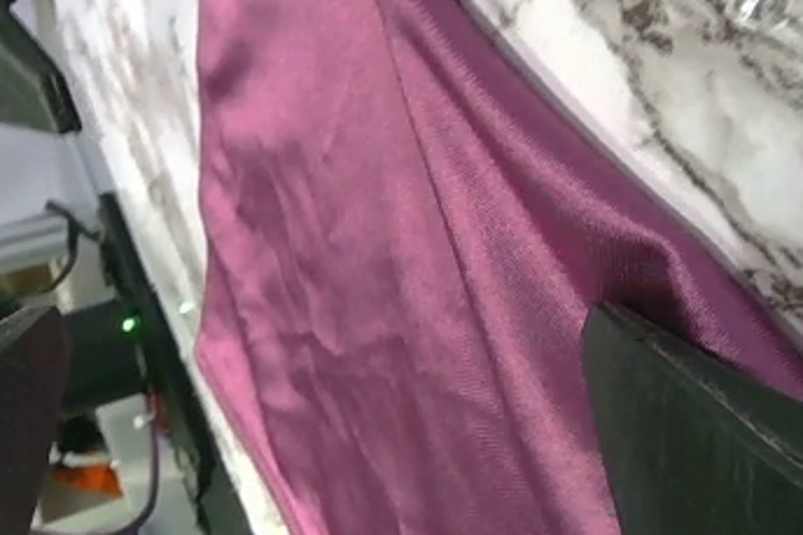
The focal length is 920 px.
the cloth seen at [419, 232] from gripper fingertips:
6cm.
